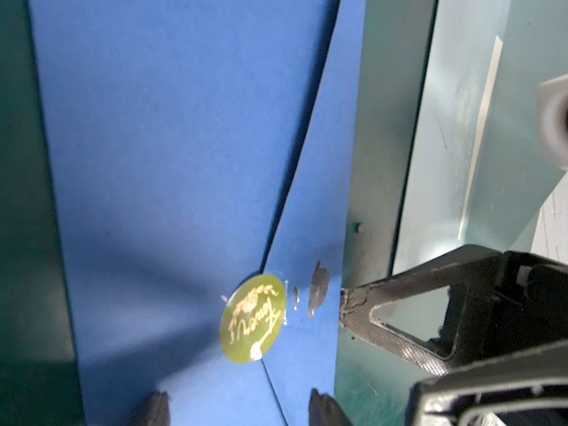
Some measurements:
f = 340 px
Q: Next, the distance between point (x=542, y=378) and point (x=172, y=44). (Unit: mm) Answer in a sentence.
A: The vector from point (x=542, y=378) to point (x=172, y=44) has a length of 129 mm.
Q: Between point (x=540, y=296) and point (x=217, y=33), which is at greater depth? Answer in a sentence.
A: Of point (x=540, y=296) and point (x=217, y=33), the one sitting further away is point (x=540, y=296).
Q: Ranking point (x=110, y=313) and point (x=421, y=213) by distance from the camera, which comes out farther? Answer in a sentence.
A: Of point (x=110, y=313) and point (x=421, y=213), the more distant from the viewpoint is point (x=421, y=213).
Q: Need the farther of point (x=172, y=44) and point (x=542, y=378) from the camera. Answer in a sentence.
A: Between point (x=172, y=44) and point (x=542, y=378), the one lying at greater depth is point (x=542, y=378).
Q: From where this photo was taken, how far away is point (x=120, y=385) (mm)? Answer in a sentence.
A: The depth of point (x=120, y=385) is 81 mm.
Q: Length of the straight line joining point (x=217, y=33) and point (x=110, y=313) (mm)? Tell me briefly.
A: Straight-line distance, point (x=217, y=33) to point (x=110, y=313): 71 mm.
